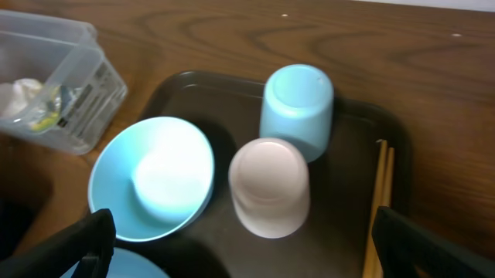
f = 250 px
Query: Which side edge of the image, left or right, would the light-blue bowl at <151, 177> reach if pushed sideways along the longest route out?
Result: right
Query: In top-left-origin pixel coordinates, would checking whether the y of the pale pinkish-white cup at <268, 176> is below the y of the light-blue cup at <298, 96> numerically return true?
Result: no
